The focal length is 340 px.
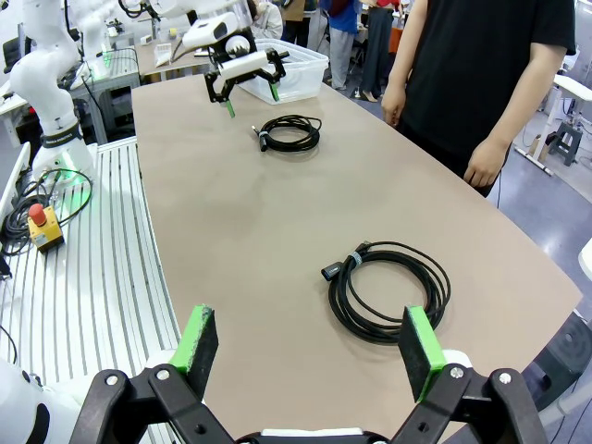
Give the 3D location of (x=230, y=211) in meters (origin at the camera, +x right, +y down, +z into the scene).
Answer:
(-0.108, -0.030, 0.533)

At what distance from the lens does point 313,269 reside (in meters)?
0.452

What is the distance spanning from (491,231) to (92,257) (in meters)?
0.798

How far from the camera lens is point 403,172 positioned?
2.116ft

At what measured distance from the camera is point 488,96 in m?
0.659

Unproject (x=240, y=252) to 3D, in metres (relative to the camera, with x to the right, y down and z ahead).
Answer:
(-0.082, 0.033, 0.468)

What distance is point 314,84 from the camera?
2.859 ft

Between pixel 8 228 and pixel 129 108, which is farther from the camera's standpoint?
pixel 129 108

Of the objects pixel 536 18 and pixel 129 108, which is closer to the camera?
pixel 536 18

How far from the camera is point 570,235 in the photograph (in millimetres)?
1958

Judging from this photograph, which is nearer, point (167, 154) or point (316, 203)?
point (316, 203)

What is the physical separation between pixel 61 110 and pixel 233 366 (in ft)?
2.707

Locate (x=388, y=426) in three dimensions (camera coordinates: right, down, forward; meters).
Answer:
(0.095, 0.206, 0.298)

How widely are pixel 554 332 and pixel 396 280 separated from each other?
0.270m

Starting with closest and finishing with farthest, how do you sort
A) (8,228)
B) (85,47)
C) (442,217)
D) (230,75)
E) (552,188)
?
1. (230,75)
2. (442,217)
3. (8,228)
4. (85,47)
5. (552,188)

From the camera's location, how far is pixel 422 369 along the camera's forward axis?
100 millimetres

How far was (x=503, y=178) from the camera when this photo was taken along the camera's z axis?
242.4 cm

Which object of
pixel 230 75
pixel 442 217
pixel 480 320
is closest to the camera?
pixel 480 320

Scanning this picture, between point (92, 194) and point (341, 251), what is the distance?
700mm

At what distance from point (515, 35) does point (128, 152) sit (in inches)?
43.90

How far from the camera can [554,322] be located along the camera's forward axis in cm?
38.9

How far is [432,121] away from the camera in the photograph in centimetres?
81.7

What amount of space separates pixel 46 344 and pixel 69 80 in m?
1.816
